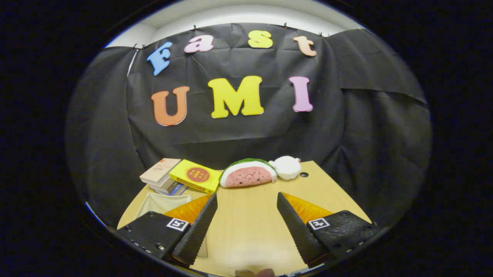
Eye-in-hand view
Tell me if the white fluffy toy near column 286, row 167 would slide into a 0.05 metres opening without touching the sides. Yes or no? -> No
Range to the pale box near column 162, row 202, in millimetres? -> About 311 millimetres from the camera.
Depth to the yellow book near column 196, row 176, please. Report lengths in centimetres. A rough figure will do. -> It's roughly 58 centimetres from the lens.
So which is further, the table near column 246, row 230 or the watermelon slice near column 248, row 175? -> I think the watermelon slice.
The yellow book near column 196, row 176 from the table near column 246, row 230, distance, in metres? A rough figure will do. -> Estimated: 0.40 metres.
